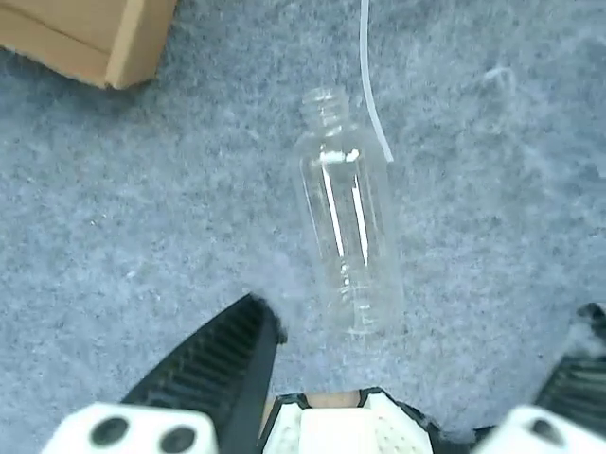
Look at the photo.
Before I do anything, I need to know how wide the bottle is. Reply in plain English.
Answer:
The bottle is approximately 0.04 metres in width.
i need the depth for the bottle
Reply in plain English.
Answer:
In this image, the depth of the bottle is roughly 0.20 metres.
